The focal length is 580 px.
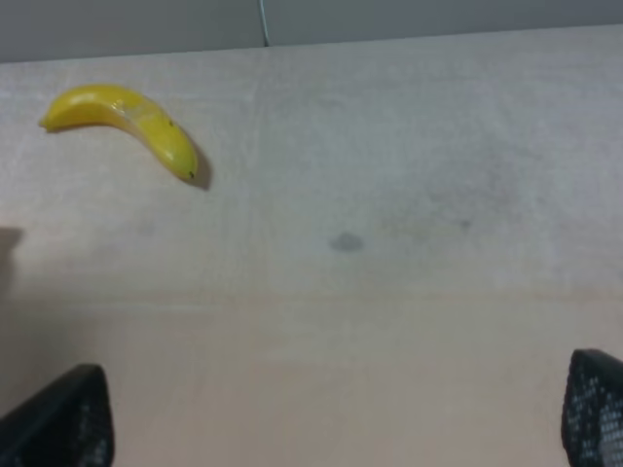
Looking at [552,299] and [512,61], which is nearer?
[552,299]

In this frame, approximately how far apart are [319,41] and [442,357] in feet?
1.26

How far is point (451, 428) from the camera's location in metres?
0.35

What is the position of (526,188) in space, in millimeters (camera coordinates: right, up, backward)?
(175, 40, -476)

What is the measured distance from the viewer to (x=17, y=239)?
480 mm

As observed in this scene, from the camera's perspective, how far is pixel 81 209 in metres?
0.50

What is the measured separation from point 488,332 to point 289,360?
13.3cm

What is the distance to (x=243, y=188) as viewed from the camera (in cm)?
50.0

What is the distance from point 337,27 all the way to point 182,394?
41.1 centimetres

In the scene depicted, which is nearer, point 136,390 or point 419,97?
point 136,390

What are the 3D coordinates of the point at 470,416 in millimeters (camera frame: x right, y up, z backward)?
(97, -108, -354)

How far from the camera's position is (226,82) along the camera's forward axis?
0.60m

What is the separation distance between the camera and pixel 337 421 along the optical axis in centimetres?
35.8

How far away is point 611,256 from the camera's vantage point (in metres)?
0.42

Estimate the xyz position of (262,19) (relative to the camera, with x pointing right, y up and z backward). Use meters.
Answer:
(-0.047, 0.219, -0.595)

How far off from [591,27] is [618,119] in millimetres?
155

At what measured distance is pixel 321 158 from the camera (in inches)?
20.45

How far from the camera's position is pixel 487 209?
46.4cm

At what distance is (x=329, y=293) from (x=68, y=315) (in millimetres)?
190

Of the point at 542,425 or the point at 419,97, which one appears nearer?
the point at 542,425

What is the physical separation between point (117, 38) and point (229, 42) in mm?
111
